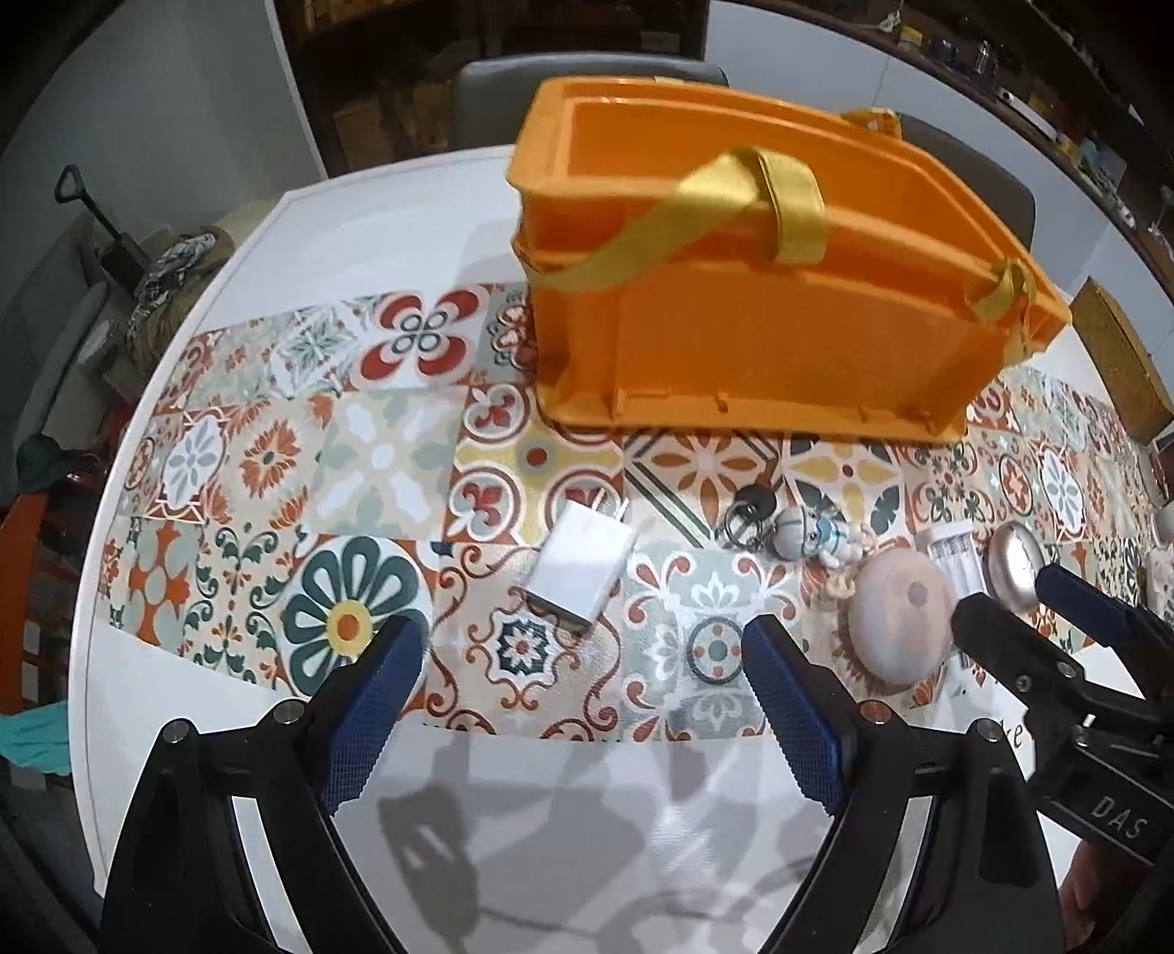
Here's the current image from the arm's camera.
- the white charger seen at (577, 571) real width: 0.036 m.
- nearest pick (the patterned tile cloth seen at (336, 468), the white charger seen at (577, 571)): The white charger.
